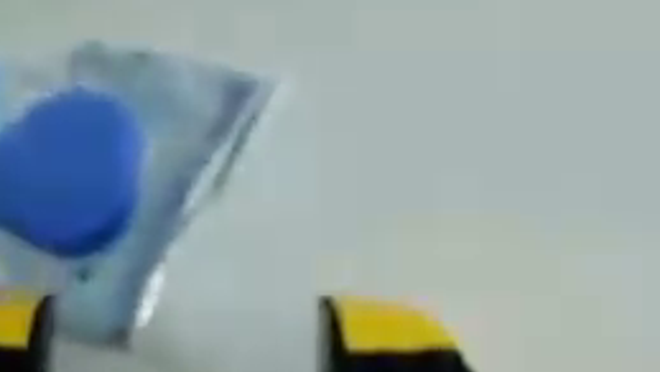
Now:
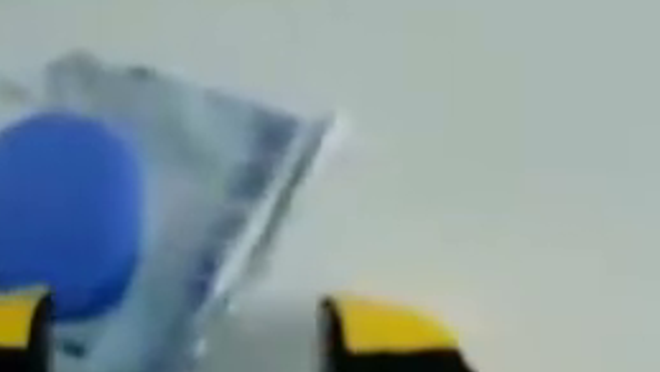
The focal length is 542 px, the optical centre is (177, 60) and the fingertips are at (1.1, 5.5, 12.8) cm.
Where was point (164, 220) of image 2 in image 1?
[155, 168]
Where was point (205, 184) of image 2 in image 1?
[187, 137]
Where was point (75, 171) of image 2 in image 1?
[87, 138]
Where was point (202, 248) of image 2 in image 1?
[178, 180]
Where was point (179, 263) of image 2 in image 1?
[162, 195]
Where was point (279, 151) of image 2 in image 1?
[241, 104]
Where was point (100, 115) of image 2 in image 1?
[109, 91]
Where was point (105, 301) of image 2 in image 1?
[106, 238]
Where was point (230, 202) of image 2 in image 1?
[203, 147]
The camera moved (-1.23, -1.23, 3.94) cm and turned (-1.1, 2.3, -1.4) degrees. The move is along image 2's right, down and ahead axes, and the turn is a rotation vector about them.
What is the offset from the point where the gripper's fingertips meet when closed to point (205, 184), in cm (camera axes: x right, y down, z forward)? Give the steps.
Same point in image 1: (187, 137)
Lens distortion: small
Without the rotation = (187, 137) rotated by (1.1, -2.3, 1.4) degrees = (163, 126)
Disparity in y = 126 - 184 = -58 px
Pixels from centre = 126 - 60 = 66 px
Depth = (focal length × move down - pixels from centre × move ahead) / disparity = (542 × (-1.23) - 66 × 3.94) / (-58) = (-666.66 - 260.04) / (-58) = -926.7 / (-58) = 16.0 cm
Right of the camera = (x - centre x) × depth / focal length = (205 - 177) × 16.0 / 542 = 0.8 cm
Down from the camera = (y - centre y) × depth / focal length = (184 - 60) × 16.0 / 542 = 3.7 cm
Offset = (right, down, depth) - fingertips = (0.8, 3.7, 16.0) - (1.1, 5.5, 12.8) = (-0.3, -1.8, 3.2) cm
If I closed now, would that point be between the fingertips? no
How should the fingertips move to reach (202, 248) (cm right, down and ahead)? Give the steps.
Same point in image 1: (178, 180)
Lens distortion: small
Without the rotation = (178, 180) rotated by (1.1, -2.3, 1.4) degrees = (153, 169)
Disparity in y = 169 - 248 = -79 px
Pixels from centre = 169 - 60 = 109 px
Depth = (focal length × move down - pixels from centre × move ahead) / disparity = (542 × (-1.23) - 109 × 3.94) / (-79) = (-666.66 - 429.46) / (-79) = -1096.12 / (-79) = 13.9 cm
Right of the camera ≈ 0.7 cm
Down from the camera ≈ 5.0 cm
Offset = (right, down, depth) - fingertips = (0.7, 5.0, 13.9) - (1.1, 5.5, 12.8) = (-0.4, -0.5, 1.1) cm
If I closed now, would that point be between the fingertips? maybe
